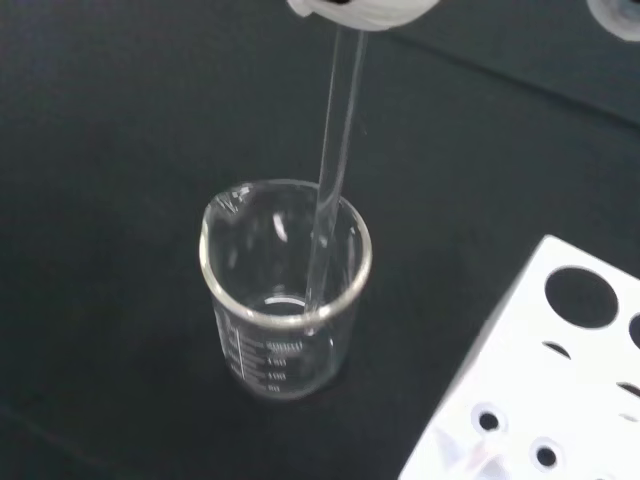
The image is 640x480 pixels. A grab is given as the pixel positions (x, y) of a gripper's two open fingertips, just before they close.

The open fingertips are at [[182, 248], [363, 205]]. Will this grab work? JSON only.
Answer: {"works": true}

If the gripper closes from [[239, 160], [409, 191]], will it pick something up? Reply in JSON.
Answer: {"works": false, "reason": "off_balance"}

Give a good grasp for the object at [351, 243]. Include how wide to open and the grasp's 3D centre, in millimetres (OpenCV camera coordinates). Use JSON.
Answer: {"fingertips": [[179, 273], [379, 250]], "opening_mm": 89, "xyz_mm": [-18, 9, 271]}

